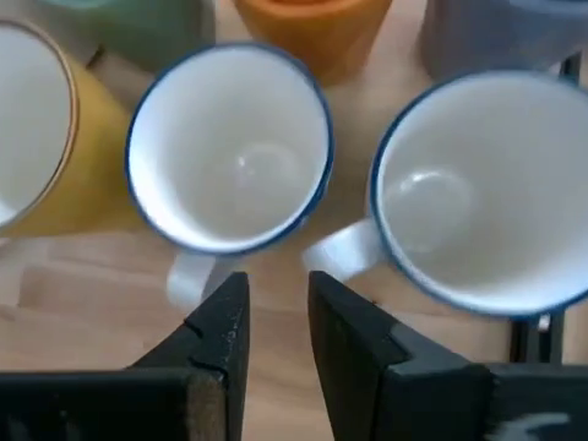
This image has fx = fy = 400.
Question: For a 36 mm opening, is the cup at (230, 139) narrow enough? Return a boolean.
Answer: false

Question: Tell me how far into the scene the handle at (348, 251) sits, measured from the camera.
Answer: 149 mm

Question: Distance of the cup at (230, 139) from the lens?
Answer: 224 mm

